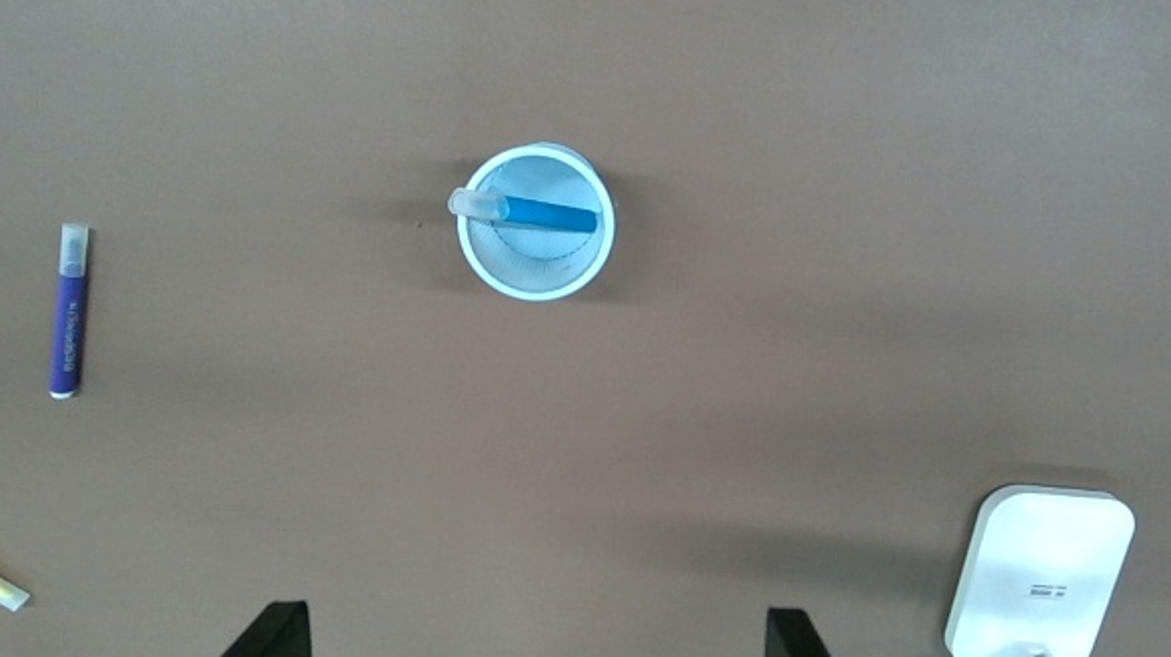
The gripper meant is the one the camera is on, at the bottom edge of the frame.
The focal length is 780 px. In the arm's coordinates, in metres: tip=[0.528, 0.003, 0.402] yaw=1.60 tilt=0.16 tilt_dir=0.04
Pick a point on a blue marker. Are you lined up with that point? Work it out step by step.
Blue marker: at (532, 212)
Going straight down, the gripper lands at: (574, 274)
Error right in the image ≈ -0.024 m
Error up in the image ≈ 0.052 m
Image right, in the arm's axes = (cos(yaw), sin(yaw)) = (cos(1.60), sin(1.60)) = (-0.029, 1.000)
Image up, in the arm's axes = (-sin(yaw), cos(yaw)) = (-1.000, -0.029)
Move = error right · image right + error up · image up = -0.024 · (-0.029, 1.000) + 0.052 · (-1.000, -0.029) = (-0.051, -0.026) m
Target = tip + move = (0.528, 0.003) + (-0.051, -0.026) = (0.477, -0.023) m
Length of the move = √((-0.051)² + (-0.026)²) = 0.057 m
Lined up (within 0.02 m)? 0.057 ≥ 0.02, so no
